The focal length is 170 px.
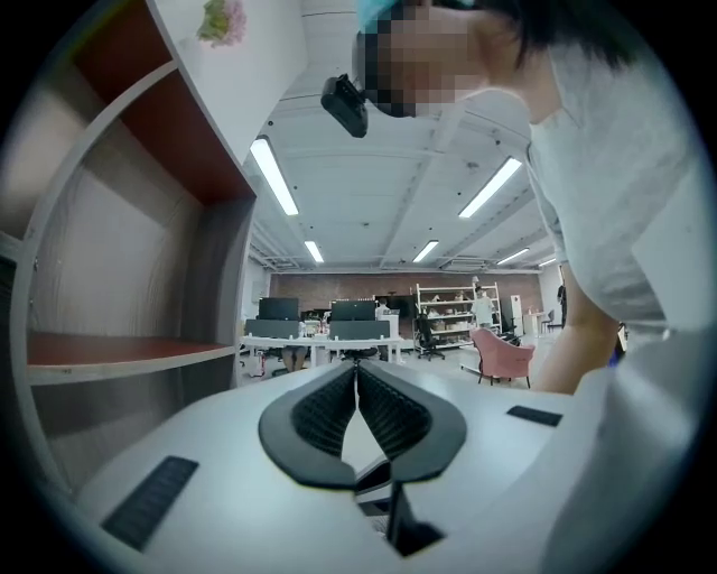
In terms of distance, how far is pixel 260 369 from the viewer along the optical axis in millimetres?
2633

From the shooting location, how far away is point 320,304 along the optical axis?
15.090 ft

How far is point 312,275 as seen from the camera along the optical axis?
4.778 m

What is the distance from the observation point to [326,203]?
100.21 inches

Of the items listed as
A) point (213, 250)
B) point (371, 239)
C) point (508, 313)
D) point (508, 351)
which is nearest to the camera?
point (213, 250)

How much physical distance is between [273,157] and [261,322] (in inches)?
78.81

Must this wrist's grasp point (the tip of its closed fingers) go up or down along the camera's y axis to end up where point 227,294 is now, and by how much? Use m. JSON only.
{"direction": "up", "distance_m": 0.037}

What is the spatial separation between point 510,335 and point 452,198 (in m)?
2.218

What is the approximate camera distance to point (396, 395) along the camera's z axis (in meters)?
0.072

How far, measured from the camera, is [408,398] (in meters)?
0.065

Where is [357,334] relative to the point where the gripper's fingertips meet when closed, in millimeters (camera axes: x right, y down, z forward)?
(6, 609, 2054)

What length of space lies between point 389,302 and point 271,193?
3.895 m

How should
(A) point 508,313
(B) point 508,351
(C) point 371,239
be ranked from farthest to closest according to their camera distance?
(A) point 508,313
(C) point 371,239
(B) point 508,351

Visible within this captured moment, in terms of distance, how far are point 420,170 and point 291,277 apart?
4171 millimetres

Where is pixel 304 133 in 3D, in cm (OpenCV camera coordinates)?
(-54.9, -157.4, 136.8)

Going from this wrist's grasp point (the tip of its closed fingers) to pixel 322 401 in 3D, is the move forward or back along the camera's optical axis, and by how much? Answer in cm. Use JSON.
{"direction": "back", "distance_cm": 3.4}

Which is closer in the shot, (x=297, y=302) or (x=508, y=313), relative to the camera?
(x=297, y=302)

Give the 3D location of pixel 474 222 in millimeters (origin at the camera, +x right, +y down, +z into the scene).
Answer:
(2452, -1294, 2983)

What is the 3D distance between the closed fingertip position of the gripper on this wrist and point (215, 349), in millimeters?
208

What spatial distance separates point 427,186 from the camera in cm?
215.9

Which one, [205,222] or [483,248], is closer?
[205,222]

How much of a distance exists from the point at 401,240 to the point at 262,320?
10.832 feet

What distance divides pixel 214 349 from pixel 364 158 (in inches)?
88.64

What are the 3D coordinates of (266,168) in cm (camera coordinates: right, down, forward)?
(-89.7, -114.7, 135.5)

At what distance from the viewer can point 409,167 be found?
1849mm

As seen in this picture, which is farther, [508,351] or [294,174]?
[294,174]

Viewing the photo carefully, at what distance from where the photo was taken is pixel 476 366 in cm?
237.5
